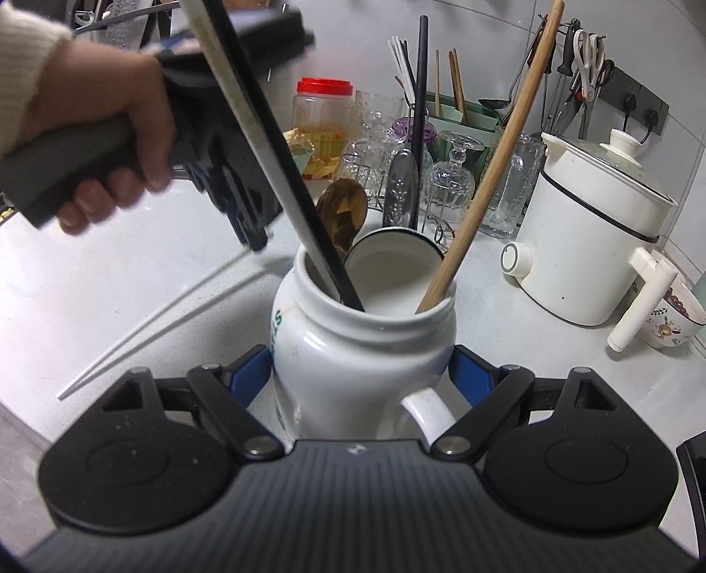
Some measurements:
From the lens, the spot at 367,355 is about 9.8 cm away.
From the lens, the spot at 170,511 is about 3.5 cm away.
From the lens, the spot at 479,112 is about 50.8 cm away.
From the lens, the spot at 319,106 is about 46.8 cm away.
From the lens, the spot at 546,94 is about 45.1 cm away.
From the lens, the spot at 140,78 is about 11.2 cm away.
